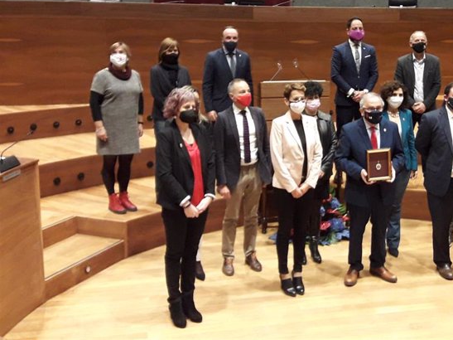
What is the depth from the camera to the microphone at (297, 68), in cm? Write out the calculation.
Opposite edges: (293, 59), (307, 80)
Real span parallel to the image plane ≈ 28.1 cm
Apparent span = sqrt((307 - 293)^2 + (80 - 59)^2) = 25 px
Focal length ≈ 640 px
Depth = focal length * real span / apparent span = 640 * 28.1 / 25 = 719.4 cm
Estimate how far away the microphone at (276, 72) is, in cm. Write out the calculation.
Opposite edges: (280, 61), (271, 81)
Real span parallel to the image plane ≈ 23.0 cm
Apparent span = sqrt((280 - 271)^2 + (81 - 61)^2) = 22 px
Depth = focal length * real span / apparent span = 640 * 23.0 / 22 = 669.1 cm
